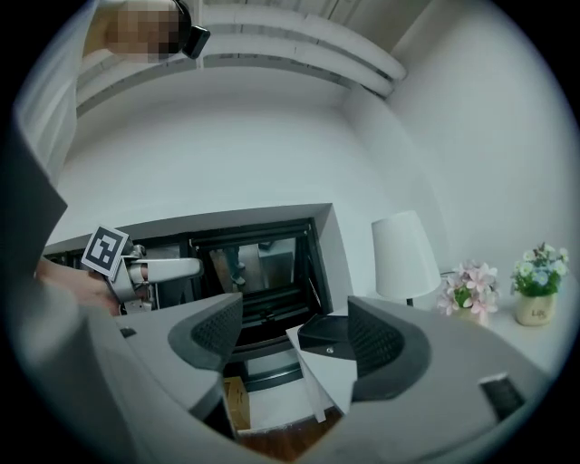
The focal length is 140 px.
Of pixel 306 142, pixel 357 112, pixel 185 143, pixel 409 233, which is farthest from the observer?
pixel 357 112

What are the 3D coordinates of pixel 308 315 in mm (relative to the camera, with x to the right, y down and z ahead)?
(159, 779, 1107)

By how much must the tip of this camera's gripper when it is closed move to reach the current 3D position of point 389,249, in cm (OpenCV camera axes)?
(20.7, -1.2, 13.5)

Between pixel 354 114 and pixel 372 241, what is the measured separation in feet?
4.122

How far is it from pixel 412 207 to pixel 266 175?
1030mm

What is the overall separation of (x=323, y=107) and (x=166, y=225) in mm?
1666

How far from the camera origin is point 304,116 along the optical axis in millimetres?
969

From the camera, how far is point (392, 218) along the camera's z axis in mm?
238

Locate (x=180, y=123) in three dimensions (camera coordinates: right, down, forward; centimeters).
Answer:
(-78.0, -75.1, 65.9)

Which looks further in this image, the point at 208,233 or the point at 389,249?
the point at 208,233

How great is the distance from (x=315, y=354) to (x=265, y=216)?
709 millimetres

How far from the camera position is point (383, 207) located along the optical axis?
3.038 feet

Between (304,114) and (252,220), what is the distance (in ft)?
3.324

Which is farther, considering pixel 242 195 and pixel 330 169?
pixel 330 169

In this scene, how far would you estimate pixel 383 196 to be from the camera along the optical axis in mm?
958

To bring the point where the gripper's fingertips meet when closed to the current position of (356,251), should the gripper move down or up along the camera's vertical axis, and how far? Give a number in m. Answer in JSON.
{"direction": "down", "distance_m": 0.076}

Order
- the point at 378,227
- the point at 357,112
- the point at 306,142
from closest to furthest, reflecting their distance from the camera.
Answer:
the point at 378,227
the point at 306,142
the point at 357,112

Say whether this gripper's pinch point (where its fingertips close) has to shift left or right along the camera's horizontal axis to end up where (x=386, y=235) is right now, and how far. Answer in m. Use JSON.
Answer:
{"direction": "right", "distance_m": 0.204}

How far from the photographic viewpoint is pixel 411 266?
204 millimetres

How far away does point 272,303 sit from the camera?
1.344 m

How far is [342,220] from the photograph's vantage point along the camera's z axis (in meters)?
0.778

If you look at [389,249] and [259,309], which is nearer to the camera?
[389,249]

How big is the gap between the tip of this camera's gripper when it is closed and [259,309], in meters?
1.412

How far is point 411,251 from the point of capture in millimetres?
208

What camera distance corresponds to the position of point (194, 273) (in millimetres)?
162

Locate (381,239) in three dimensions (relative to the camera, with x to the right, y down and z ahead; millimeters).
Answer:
(194, 22, 262)

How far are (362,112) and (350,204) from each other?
0.995 metres
